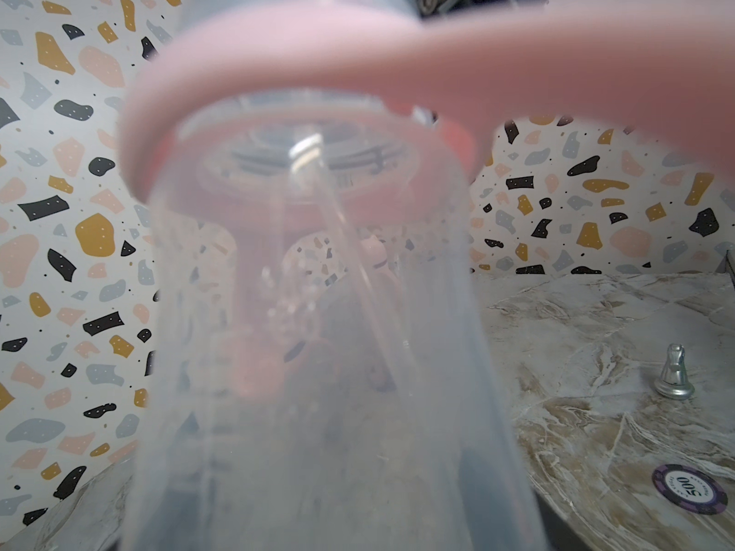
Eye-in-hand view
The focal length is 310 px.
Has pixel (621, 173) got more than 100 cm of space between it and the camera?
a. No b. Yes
a.
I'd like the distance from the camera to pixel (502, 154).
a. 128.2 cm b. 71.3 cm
b.
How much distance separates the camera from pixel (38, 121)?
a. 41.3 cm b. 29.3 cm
a.
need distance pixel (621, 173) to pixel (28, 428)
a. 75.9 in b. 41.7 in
b.
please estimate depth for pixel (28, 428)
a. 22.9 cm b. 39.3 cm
b.
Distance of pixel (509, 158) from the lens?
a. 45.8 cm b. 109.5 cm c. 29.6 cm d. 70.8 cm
d.
